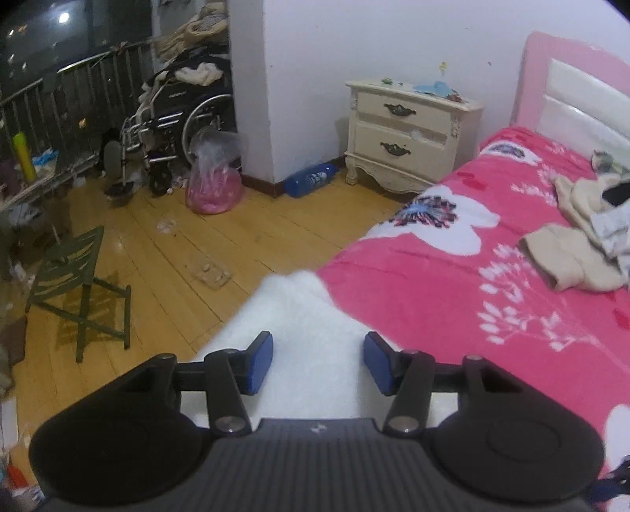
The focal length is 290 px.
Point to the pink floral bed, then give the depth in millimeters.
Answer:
(452, 283), 293 millimeters

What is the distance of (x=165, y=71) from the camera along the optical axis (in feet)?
3.644

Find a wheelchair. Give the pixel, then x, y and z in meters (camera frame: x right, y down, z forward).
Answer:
(181, 121), at (-0.697, -0.740, 1.280)

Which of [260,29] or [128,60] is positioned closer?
[260,29]

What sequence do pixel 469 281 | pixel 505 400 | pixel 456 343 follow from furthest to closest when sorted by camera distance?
1. pixel 469 281
2. pixel 456 343
3. pixel 505 400

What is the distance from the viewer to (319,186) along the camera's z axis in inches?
57.87

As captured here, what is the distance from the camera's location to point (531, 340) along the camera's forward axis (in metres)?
0.234

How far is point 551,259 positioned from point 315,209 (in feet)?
3.677

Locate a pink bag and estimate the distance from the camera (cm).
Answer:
[214,185], 134.0 cm

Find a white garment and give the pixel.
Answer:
(299, 323)

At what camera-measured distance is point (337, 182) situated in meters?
1.532

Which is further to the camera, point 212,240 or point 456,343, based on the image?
point 212,240

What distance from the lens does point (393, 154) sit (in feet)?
4.018

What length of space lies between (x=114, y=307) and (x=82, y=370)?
0.932 ft

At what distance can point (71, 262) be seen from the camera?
0.677m

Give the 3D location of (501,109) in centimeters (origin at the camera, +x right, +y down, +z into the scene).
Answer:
(88.5, -74.3, 105.4)

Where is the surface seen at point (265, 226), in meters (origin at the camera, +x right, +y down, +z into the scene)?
(-0.219, -0.169, 1.267)

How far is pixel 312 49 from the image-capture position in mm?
1078

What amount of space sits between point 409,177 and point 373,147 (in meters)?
0.221

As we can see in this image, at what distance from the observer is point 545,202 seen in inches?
18.43

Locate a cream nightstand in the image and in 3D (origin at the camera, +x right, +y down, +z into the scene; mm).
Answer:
(410, 130), at (394, -566, 1106)

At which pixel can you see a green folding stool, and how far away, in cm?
(78, 283), 61.9 cm

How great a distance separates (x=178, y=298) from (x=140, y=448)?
40.99 inches
